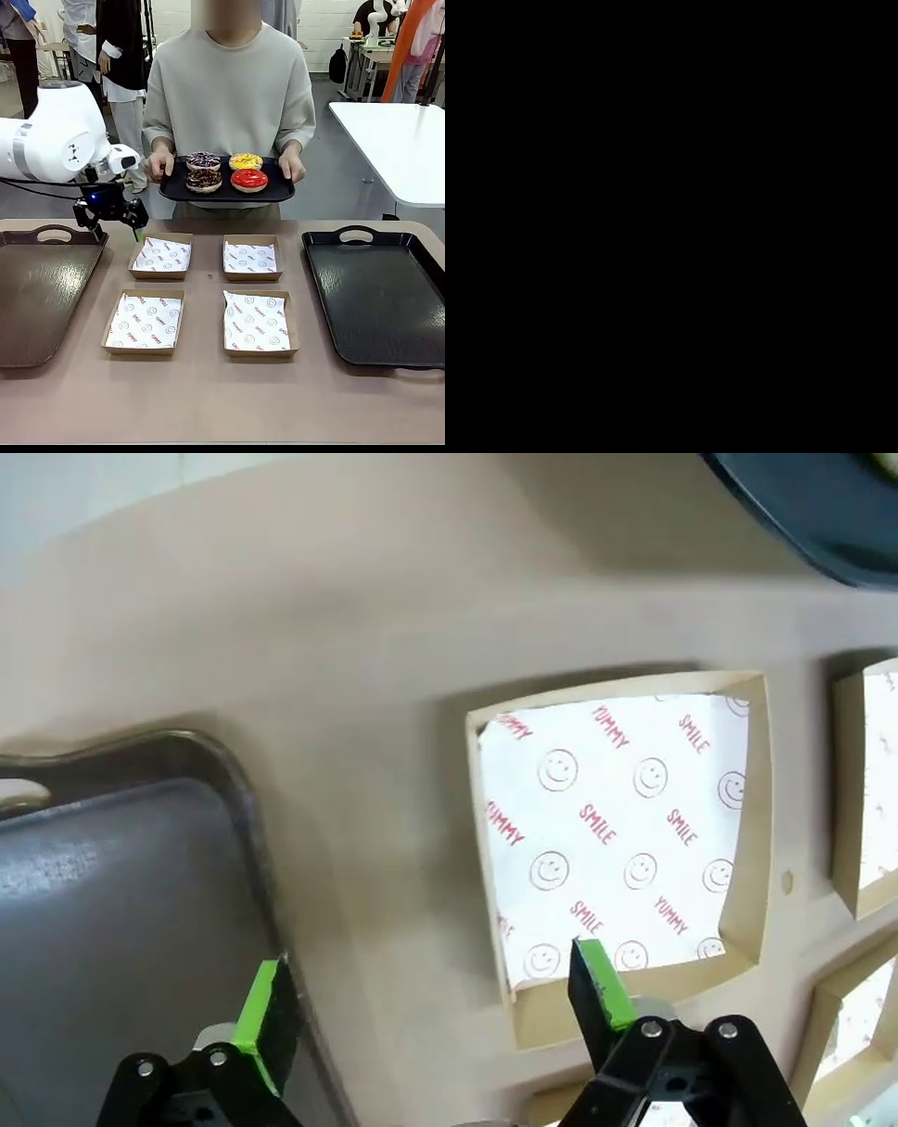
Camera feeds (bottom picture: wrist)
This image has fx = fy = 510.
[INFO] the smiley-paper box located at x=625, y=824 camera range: 9 inches
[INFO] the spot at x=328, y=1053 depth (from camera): 9 inches
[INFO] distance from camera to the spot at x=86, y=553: 7 inches
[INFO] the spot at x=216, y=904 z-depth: 8 inches
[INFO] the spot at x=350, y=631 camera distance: 8 inches
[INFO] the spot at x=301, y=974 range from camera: 8 inches
